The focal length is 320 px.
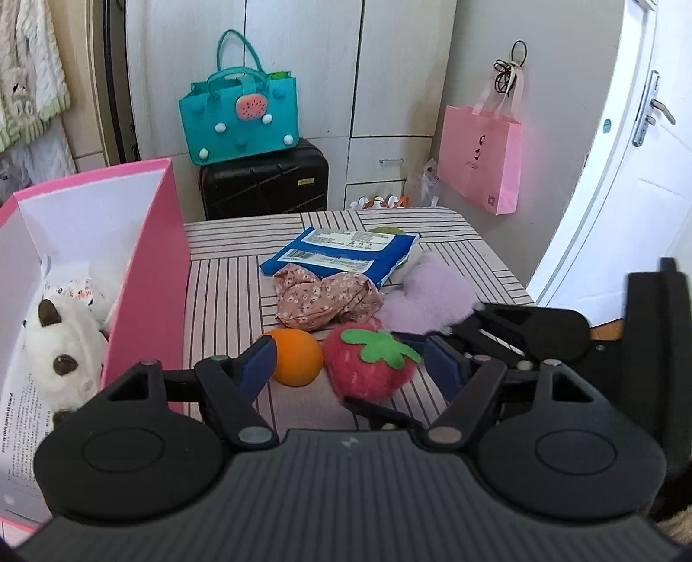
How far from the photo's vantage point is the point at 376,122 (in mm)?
1033

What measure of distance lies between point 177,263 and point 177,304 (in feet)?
0.122

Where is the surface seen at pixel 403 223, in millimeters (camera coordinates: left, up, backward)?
(-69, 55, -402)

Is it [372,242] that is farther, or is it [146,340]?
[372,242]

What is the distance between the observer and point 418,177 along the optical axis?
3.796 ft

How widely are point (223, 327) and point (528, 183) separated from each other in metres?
0.810

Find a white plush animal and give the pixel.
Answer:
(65, 346)

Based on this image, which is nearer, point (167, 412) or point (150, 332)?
point (167, 412)

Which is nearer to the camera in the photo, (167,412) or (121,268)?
(167,412)

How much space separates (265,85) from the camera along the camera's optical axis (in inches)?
26.65

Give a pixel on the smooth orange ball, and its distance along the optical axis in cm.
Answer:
[299,357], 20.7 cm

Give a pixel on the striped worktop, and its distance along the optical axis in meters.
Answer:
(225, 277), 0.297 meters

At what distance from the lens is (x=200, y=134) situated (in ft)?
2.280

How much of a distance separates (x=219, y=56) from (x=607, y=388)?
1011 mm

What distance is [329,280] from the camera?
0.238m

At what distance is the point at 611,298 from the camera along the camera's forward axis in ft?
3.242

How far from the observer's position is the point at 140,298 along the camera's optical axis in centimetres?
15.1

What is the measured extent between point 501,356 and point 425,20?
109.8cm

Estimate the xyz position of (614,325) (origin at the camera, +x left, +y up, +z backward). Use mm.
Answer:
(-1288, -284, -1148)

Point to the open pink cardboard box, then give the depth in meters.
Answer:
(143, 277), 0.160 meters

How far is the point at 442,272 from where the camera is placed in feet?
0.902
